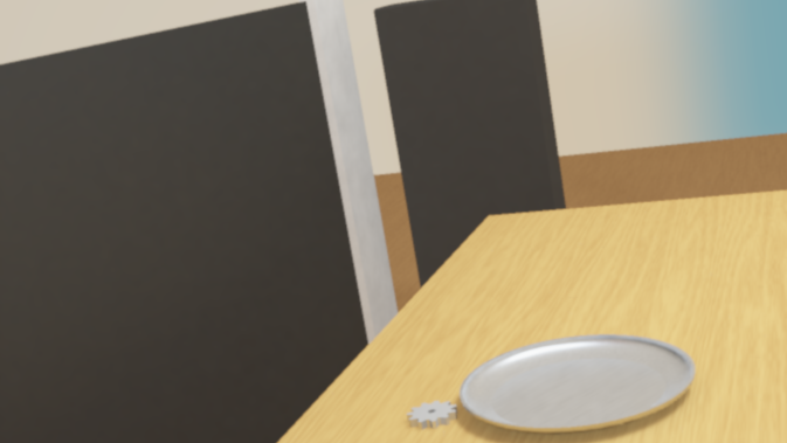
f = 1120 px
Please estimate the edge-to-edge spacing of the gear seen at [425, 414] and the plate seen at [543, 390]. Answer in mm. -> 7 mm.
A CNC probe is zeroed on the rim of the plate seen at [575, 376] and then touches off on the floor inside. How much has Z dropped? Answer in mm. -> 14 mm.
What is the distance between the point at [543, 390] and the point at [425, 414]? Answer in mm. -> 112 mm.
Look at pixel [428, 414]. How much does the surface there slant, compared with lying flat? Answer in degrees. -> 1°.
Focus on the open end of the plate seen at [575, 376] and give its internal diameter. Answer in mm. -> 208 mm.
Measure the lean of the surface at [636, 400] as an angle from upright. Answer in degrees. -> 90°.
